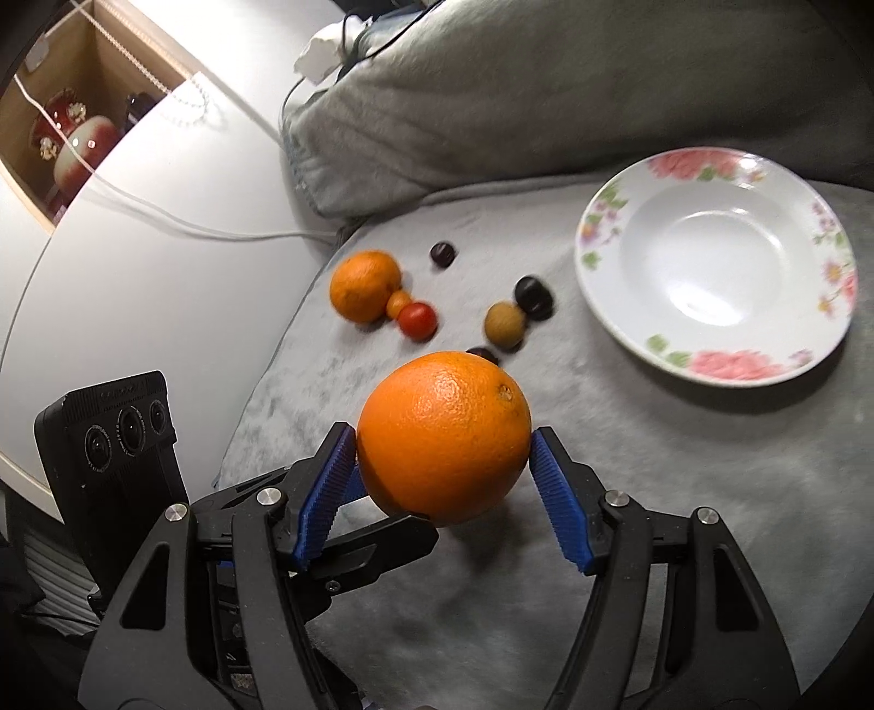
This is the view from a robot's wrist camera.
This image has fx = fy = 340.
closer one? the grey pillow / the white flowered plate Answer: The white flowered plate.
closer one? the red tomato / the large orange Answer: The large orange.
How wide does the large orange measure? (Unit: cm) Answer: 5.9 cm.
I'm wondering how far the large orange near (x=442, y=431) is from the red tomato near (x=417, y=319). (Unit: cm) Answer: 16.3 cm.
